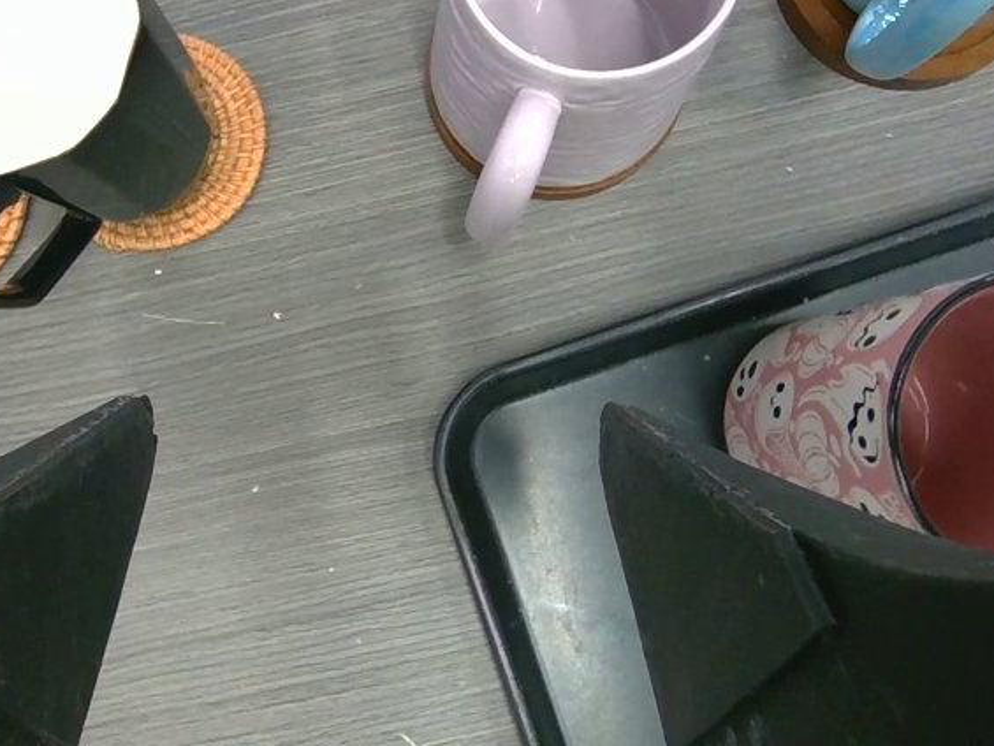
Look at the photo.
Looking at the gripper, is the black tray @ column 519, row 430 off to its left or its right? The answer is right.
Tell me which way, left or right, the TCP should go for the pink mug @ column 933, row 403. That's right.
In which direction and by how much should the end effector translate sideways to align with the black-sided mug @ column 27, row 64, in cm? 10.0 centimeters left, more or less.
How far does the arm still need to advance before the fingertips are even with the pink mug @ column 933, row 403, in cm? Close to 7.8 centimeters.
How far should the end effector advance along its axis to be level with the black-sided mug @ column 27, row 64, in cm? About 11.4 centimeters, forward only.
how far ahead of the gripper tips is the black tray along its axis
Report lengths in cm. 8.6 centimeters.
